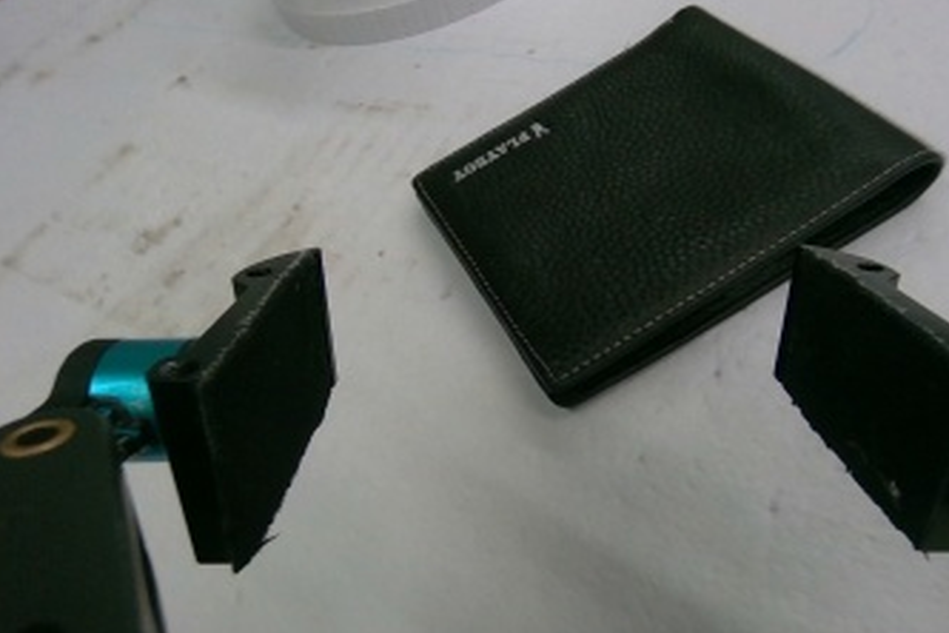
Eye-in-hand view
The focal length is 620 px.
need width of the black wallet 10.6 cm
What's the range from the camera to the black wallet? 16.1 cm
